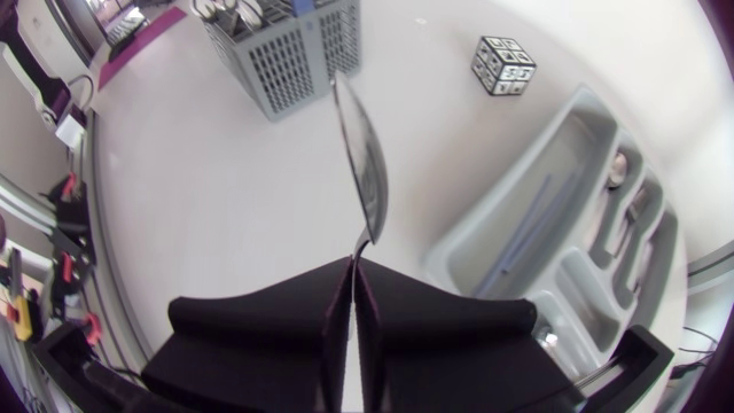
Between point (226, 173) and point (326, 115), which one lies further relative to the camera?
point (326, 115)

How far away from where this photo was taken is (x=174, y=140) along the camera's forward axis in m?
0.30

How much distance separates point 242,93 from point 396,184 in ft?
0.81

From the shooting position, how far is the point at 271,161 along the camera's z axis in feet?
0.90

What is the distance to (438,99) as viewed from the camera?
0.983 feet

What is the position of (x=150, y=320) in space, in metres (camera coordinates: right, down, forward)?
(-0.236, 0.146, 0.202)

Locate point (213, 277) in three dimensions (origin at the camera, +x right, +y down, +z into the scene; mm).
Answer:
(-143, 84, 224)

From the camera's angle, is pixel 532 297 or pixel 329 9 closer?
pixel 532 297

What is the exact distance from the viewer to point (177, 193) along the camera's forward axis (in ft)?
0.87

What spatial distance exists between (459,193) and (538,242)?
3.95 inches

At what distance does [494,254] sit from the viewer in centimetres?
21.8

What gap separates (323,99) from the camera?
1.004 feet

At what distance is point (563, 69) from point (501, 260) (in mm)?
425

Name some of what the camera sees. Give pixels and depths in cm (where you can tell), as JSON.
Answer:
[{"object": "grey moulded tray", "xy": [493, 196], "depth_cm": 19.8}, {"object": "grey perforated basket", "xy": [287, 57], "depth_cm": 22.9}, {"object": "slim metal utensil", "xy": [361, 161]}, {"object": "small cube", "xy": [504, 65], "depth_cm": 25.2}]

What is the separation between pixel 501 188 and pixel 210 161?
12.33 inches

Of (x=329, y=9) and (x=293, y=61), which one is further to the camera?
(x=293, y=61)

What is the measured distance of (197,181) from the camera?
0.27m

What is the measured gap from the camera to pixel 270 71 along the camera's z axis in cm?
23.0
